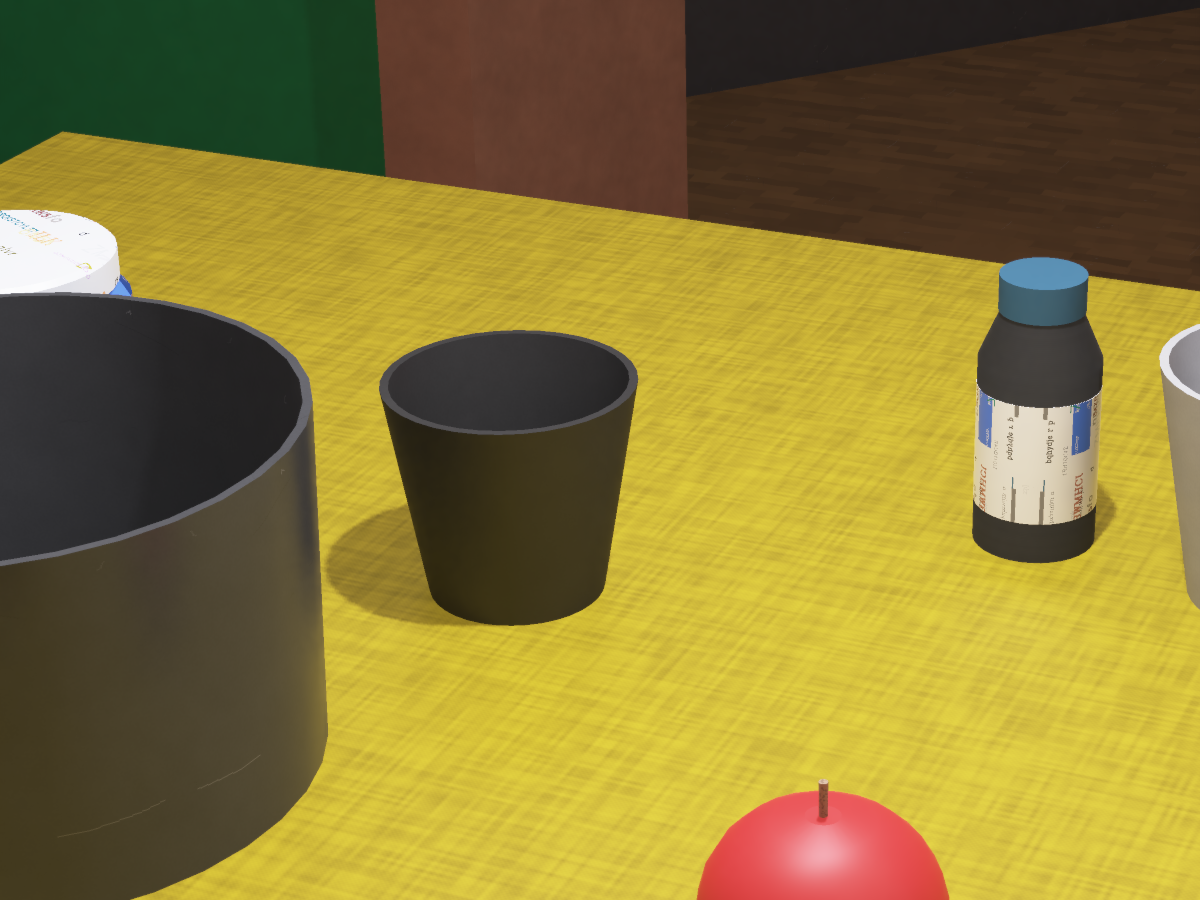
What's the depth of pixel (590, 546) in this frame? A rough figure will do.
0.97 m
how far apart the cup located at (513, 489) and the bottle located at (1038, 417)
A rough figure will do.
0.18 m
What is the distance between the camera and the bottle located at (1038, 417)? A rough figure will do.
0.99 m
For this image, determine the depth of pixel (158, 753). A rough figure will do.
0.82 m
Which is the closer of the two, the cup located at (513, 489) or pixel (429, 66)?
the cup located at (513, 489)
Which one is deeper in the image, pixel (1079, 471) or pixel (1114, 218)?
pixel (1114, 218)
What distance is there between pixel (305, 695) and pixel (158, 753)? A rough figure will do.
0.07 m
